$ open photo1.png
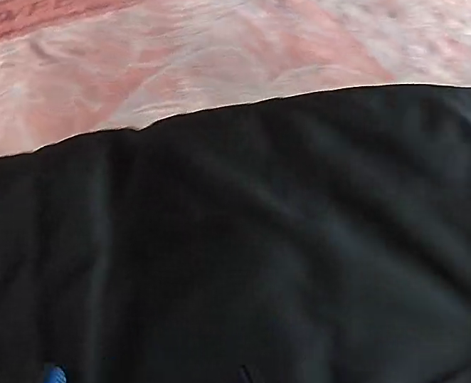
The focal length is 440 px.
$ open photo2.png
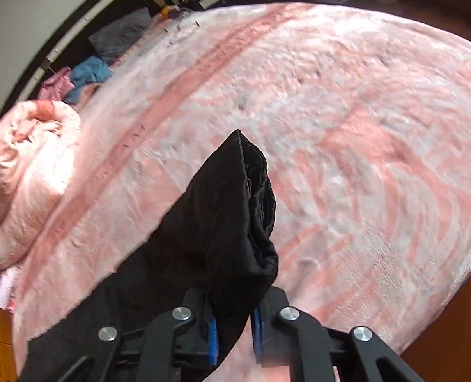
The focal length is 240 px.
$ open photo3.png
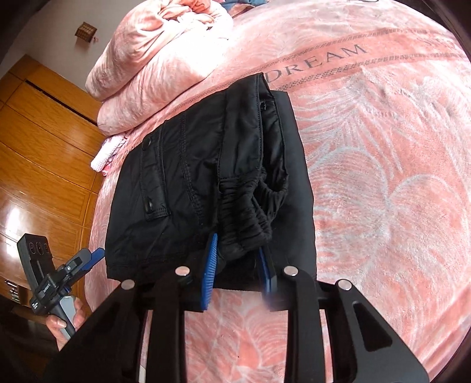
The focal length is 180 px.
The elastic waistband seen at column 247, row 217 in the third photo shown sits 0.11 m from the camera.
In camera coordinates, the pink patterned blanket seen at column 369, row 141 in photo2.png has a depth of 0.22 m.
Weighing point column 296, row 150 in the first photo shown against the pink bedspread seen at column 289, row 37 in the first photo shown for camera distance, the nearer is point column 296, row 150 in the first photo shown.
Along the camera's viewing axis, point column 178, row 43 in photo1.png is 0.37 m out.
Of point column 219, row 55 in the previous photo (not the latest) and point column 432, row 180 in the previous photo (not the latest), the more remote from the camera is point column 219, row 55 in the previous photo (not the latest).
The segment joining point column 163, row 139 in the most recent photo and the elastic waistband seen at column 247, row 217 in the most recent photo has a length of 0.14 m.
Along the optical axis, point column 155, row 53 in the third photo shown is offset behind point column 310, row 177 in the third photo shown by 0.22 m.
